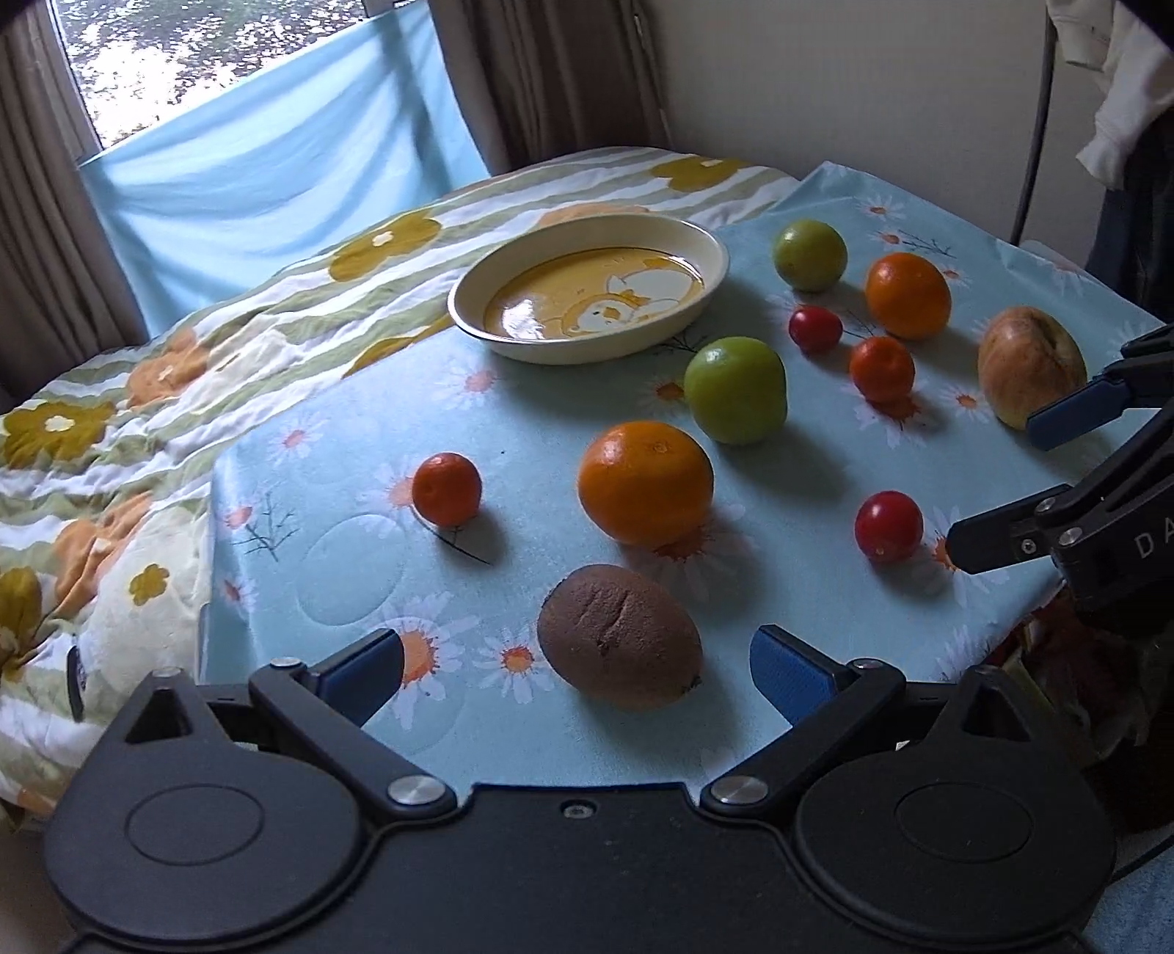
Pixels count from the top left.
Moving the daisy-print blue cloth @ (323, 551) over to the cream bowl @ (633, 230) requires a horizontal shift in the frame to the right.
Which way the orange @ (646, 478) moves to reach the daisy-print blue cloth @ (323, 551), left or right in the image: left.
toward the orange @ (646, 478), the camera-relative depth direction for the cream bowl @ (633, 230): closer
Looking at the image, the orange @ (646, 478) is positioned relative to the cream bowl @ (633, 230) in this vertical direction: down.
